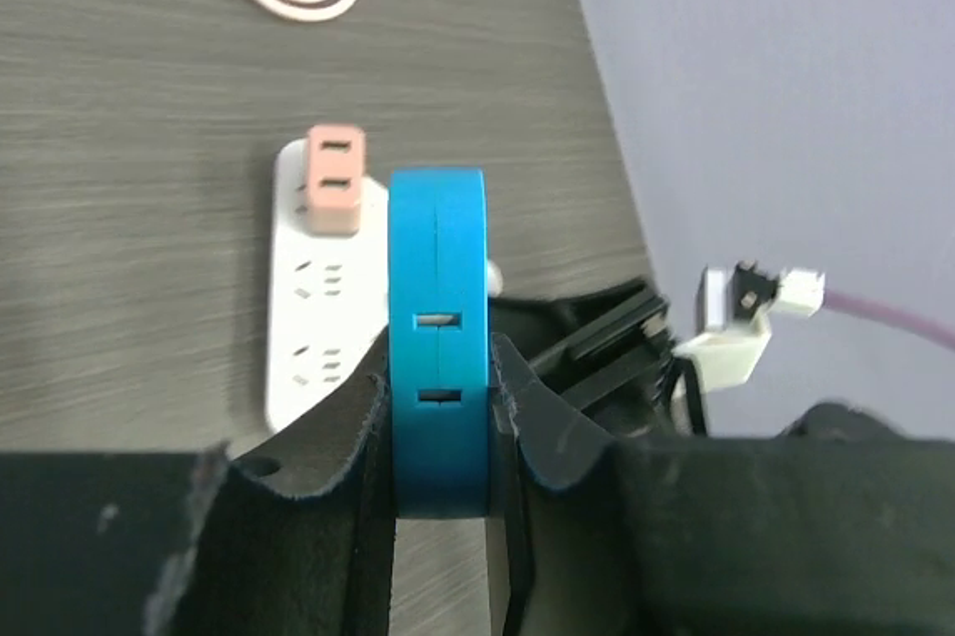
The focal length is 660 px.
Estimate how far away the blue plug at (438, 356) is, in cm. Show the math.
True span ≈ 6.3 cm
Opposite edges: (438, 169), (438, 518)
Span in pixels = 518 - 169 = 349 px
Distance from the camera = focal length · true span / span in pixels = 660 · 6.3 / 349 = 11.9 cm
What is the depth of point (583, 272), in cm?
49.7
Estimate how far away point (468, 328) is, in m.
0.113
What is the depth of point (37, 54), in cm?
29.6
